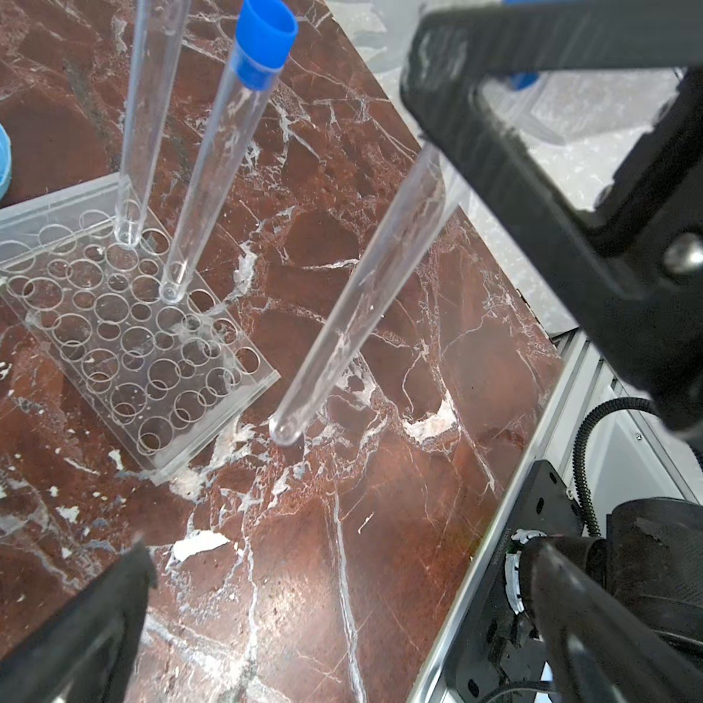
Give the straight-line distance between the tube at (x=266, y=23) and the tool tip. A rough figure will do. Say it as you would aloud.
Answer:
fourteen centimetres
